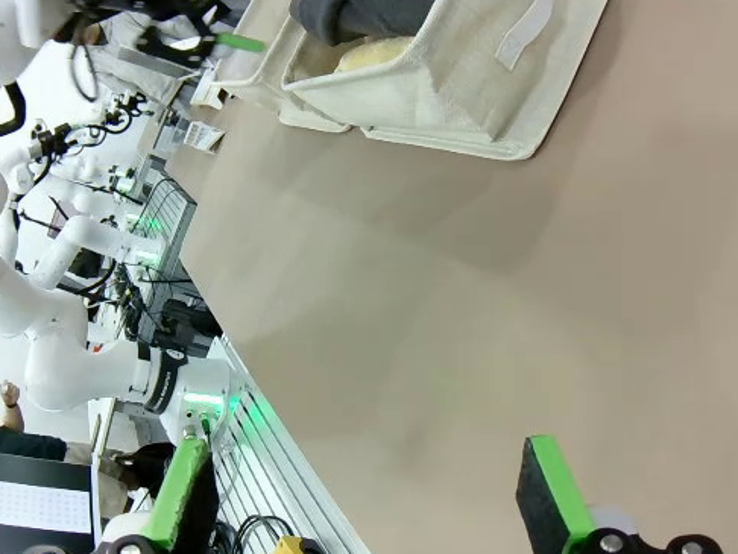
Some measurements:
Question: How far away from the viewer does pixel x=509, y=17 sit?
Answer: 33.9 cm

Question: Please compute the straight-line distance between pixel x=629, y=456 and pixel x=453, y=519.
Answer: 13.4 cm

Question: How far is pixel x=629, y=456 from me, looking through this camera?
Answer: 25.8 cm

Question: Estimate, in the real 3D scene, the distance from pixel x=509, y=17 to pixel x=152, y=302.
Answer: 197.1 cm

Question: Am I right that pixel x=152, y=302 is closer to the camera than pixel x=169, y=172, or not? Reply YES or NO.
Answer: YES

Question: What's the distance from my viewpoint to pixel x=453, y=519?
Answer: 34.0 cm

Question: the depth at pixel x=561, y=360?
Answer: 31.7 cm

